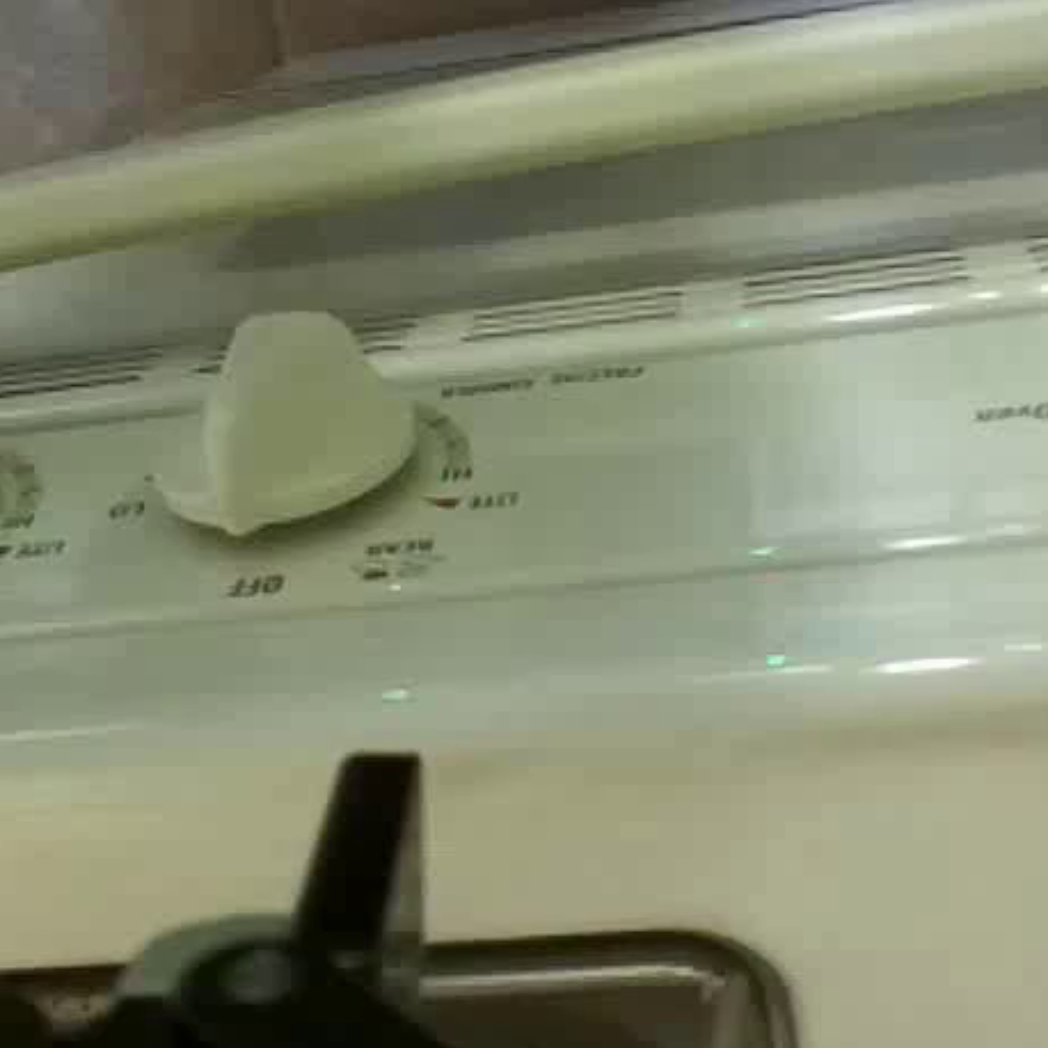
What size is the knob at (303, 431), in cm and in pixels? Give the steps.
Actual size: about 4.6 cm
Edge pixels: (250, 537), (353, 333)
Size in the image = sqrt((353 - 250)^2 + (537 - 333)^2) = 229 px
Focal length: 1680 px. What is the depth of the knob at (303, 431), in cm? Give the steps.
Distance = focal length * actual size / size in the image = 1680 * 4.6 / 229 = 33.7 cm
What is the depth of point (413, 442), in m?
0.327
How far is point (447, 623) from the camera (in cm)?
29.1
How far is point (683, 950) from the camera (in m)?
0.287
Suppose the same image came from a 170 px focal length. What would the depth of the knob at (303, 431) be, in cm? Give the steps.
Distance = focal length * actual size / size in the image = 170 * 4.6 / 229 = 3.4 cm
